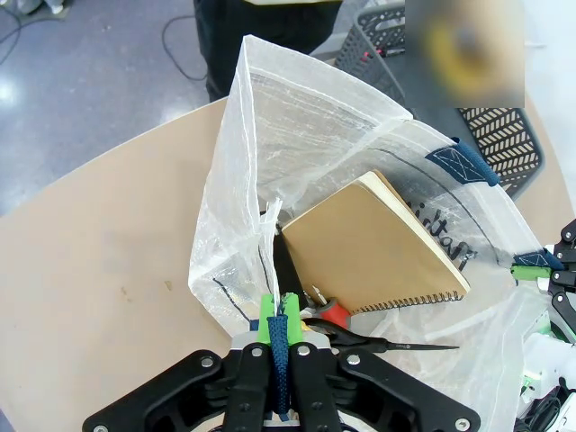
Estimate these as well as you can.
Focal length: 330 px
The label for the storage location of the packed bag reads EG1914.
Q: Find the difference in distance from the camera, the point at 540,37 versus the point at 490,122. Use metres. Roughly is fine. Reply in plain English.
A: Roughly 0.29 meters farther from the camera.
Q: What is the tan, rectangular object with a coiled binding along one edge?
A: A spiral notebook.
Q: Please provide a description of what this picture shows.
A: Two grippers hold open a translucent white bag with navy straps, which contains a tan spiral notebook and other items, above a light-colored table with a grey basket nearby.
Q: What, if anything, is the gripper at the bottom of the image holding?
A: The gripper is holding a navy blue strap of the translucent white bag.
Q: Which lies at the greater depth: the point at 194,67 or the navy strap handle at pixel 280,353? Reply in plain English.
A: The point at 194,67, I'd say.
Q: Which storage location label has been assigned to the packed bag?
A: The packed bag has been assigned the storage location label EG1914.
Q: What is the depth separation between the kraft spiral notebook at pixel 379,242 and the point at 144,122, the farther of the two (metres)? Roughly is fine. Reply in plain English.
A: Looks like 1.00 meters.
